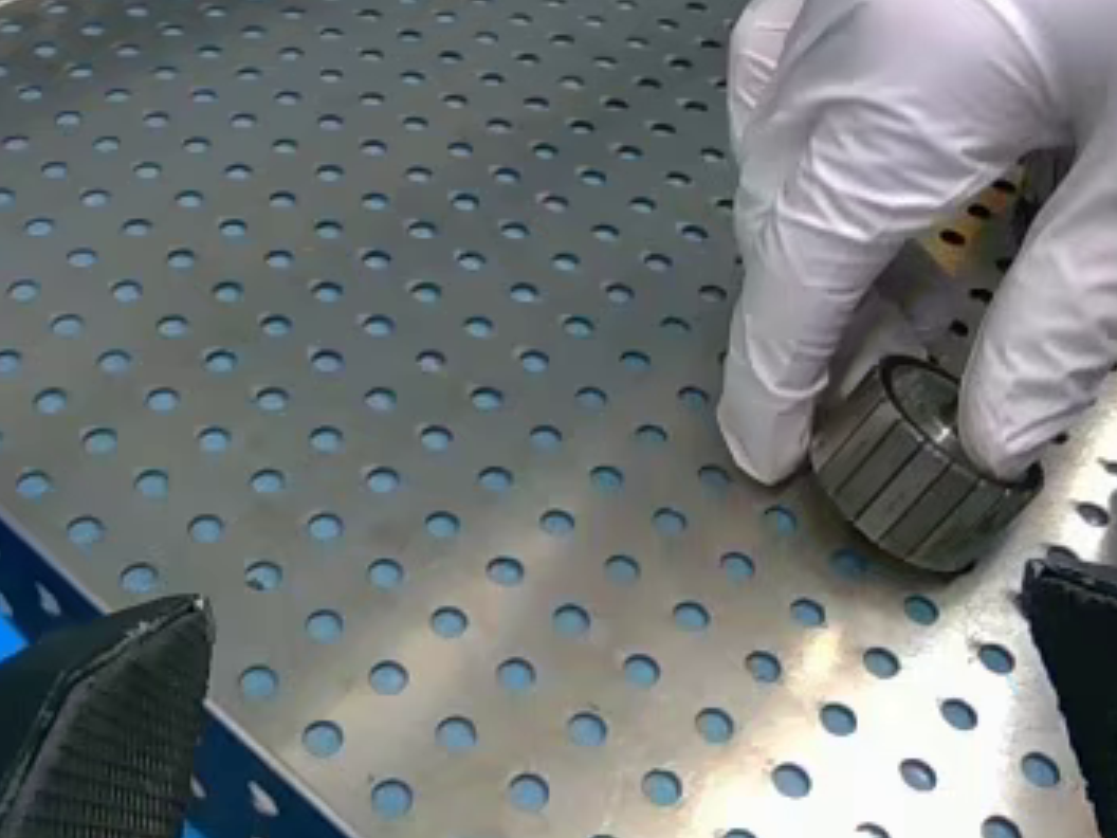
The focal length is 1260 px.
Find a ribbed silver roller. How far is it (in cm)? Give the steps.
Location: (896, 474)
Opposite edges: (847, 396), (993, 542)
Size in pixels = √((993 - 847)² + (542 - 396)²) = 206 px
Actual size ≈ 4.1 cm
Depth = focal length × actual size / size in pixels = 1260 × 4.1 / 206 = 25.1 cm
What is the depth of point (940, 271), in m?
0.337
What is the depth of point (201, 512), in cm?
25.5
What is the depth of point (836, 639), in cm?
24.5
